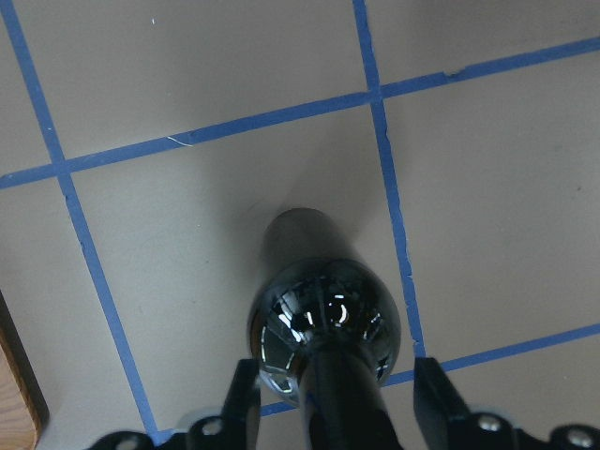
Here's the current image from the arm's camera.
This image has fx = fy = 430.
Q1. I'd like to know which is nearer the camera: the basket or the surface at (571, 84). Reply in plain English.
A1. I don't see the basket anywhere in the frame.

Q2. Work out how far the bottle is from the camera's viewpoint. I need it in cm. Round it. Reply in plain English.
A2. Maybe 18 cm.

